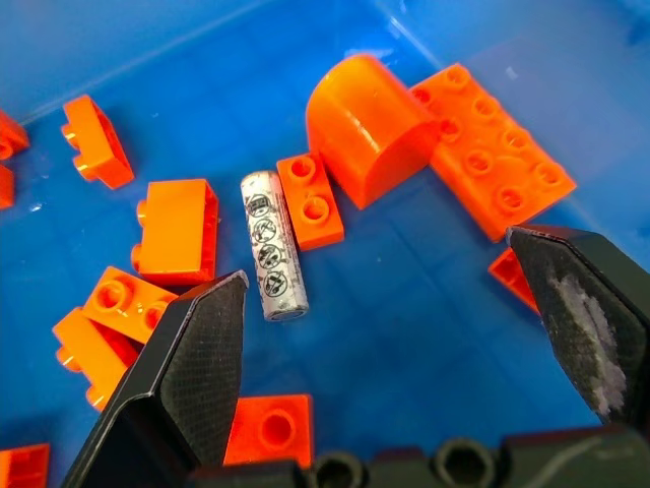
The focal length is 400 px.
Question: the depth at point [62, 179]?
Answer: 15.4 centimeters.

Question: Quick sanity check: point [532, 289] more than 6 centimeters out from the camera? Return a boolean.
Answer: True

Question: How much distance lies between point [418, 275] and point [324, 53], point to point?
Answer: 10.3 centimeters.

